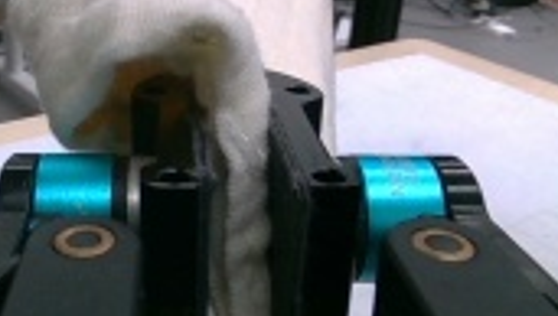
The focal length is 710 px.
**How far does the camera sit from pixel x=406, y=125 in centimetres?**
Close to 62.8 centimeters.

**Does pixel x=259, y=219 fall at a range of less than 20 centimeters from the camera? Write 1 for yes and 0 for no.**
1

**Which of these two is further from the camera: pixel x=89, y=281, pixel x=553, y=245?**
Pixel x=553, y=245.

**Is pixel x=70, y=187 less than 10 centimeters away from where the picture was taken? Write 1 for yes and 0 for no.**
1

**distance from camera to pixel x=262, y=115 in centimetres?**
Pixel x=262, y=115 sits about 10.1 centimeters away.

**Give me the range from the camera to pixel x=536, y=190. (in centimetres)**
Its depth is about 55.3 centimeters.

